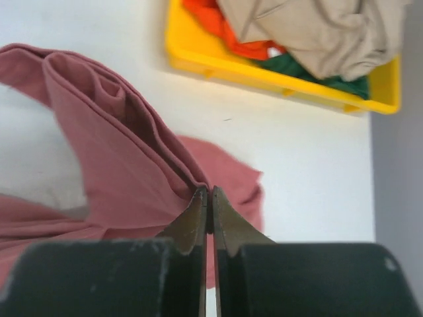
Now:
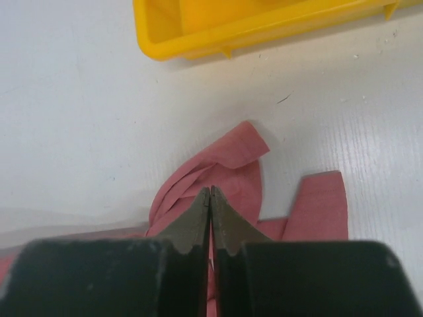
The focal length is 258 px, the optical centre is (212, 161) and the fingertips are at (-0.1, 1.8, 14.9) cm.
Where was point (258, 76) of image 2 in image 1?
[216, 99]
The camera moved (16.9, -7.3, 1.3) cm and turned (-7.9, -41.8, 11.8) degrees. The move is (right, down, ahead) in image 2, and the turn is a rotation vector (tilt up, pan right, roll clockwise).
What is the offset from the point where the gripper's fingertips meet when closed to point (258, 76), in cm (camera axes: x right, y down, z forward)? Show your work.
Same point in image 1: (216, 99)
Lens distortion: small
Without the rotation = (216, 99) rotated by (7.9, 41.8, -11.8) degrees = (429, 5)
Shift in x = 429 - 258 = 171 px
Pixels from centre = 429 - 212 = 217 px
Depth = (focal length * move right - pixels from centre * move ahead) / shift = (258 * 16.9 - 217 * 1.3) / 171 = (4360.2 - 282.1) / 171 = 4078.1 / 171 = 23.8 cm
Right of the camera = (x - centre x) * depth / focal length = (258 - 212) * 23.8 / 258 = 4.2 cm
Down from the camera = (y - centre y) * depth / focal length = (76 - 161) * 23.8 / 258 = -7.8 cm
Offset = (right, down, depth) - fingertips = (4.2, -7.8, 23.8) - (-0.1, 1.8, 14.9) = (4.3, -9.6, 8.9) cm
Between the fingers? no
